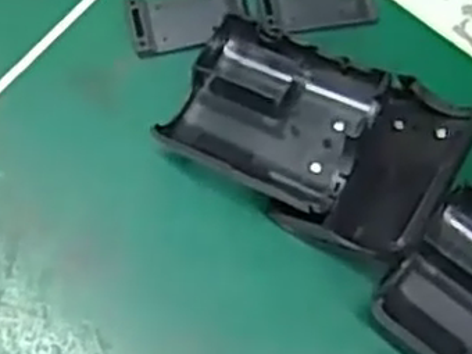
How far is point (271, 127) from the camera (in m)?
0.381
